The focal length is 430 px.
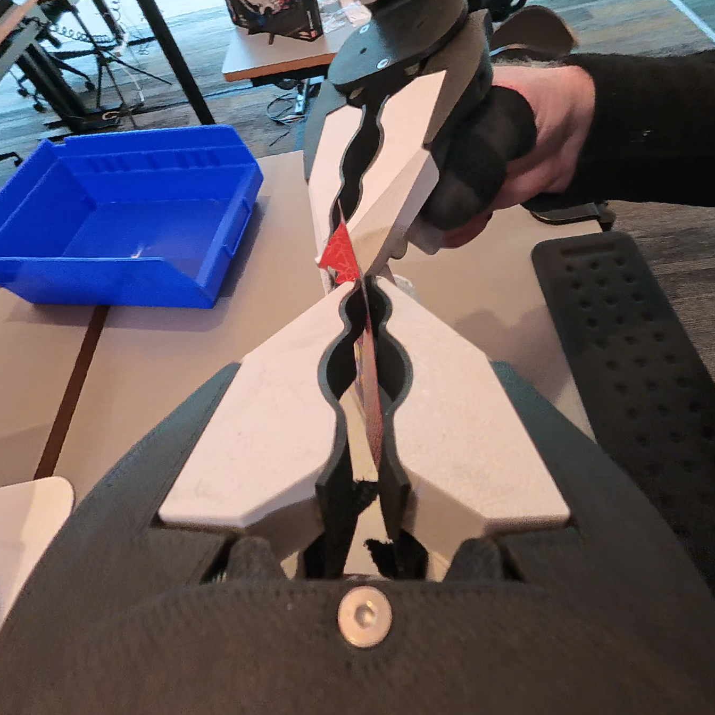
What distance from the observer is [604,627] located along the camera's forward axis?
0.166 ft

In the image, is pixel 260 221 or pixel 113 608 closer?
pixel 113 608

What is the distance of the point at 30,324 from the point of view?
0.545m

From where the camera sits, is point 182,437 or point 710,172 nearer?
point 182,437

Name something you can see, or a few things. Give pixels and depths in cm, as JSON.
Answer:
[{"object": "glossy blue plastic bin", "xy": [107, 219], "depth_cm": 61.6}, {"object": "smooth grey table", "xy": [168, 368], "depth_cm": 47.0}]

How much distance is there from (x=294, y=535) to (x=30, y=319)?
24.61 inches

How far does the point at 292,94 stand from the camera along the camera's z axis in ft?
8.171

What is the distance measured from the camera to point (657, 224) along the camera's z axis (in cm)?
155.9

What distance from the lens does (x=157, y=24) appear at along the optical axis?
1.180m

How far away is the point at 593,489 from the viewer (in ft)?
0.225

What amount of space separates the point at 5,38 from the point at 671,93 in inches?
114.93

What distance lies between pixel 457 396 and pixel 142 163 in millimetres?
629

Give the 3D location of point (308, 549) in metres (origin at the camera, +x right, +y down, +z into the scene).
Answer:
(-0.035, 0.140, 0.335)

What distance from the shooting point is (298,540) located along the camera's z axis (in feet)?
0.245

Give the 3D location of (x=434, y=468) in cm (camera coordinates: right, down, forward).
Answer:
(1.3, 1.8, 7.2)

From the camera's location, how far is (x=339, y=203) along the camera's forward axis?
16.7cm

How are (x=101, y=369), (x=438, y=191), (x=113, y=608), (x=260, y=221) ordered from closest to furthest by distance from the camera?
(x=113, y=608), (x=438, y=191), (x=101, y=369), (x=260, y=221)
